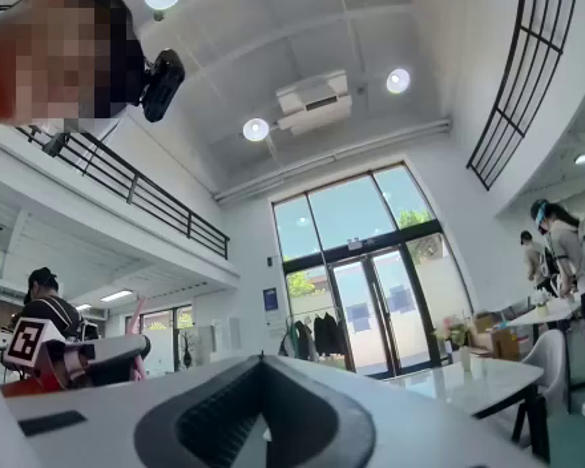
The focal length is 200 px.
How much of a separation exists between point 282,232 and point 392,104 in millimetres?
4354

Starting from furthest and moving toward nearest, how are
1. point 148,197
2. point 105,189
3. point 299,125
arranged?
point 299,125 > point 148,197 > point 105,189

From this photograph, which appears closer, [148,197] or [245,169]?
[148,197]

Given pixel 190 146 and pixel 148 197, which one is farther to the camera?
pixel 190 146

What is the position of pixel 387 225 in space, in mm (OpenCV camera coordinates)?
(2028, -206, 4172)

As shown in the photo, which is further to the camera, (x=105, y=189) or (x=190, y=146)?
(x=190, y=146)

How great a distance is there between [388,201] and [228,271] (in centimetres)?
385.6

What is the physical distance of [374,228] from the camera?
4221mm

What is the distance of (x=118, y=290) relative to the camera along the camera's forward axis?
118.86 inches

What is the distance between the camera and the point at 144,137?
309.2 cm

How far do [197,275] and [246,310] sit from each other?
126.6 cm

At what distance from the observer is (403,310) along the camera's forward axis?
3396mm

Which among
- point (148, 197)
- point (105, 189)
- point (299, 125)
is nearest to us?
point (105, 189)

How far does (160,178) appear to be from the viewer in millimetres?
3235

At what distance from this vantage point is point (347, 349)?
3.317 m

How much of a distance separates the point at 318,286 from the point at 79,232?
3977 millimetres

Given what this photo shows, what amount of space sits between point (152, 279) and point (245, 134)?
3.550 m

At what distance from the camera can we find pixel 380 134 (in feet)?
14.214

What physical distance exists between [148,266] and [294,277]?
2784mm

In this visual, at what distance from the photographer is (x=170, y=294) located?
4419mm

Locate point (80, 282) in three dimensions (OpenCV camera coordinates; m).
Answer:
(-4.490, 0.934, 2.803)

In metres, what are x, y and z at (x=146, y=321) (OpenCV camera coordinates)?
(-4.112, 2.441, 4.462)

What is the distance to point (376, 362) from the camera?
3.115 meters
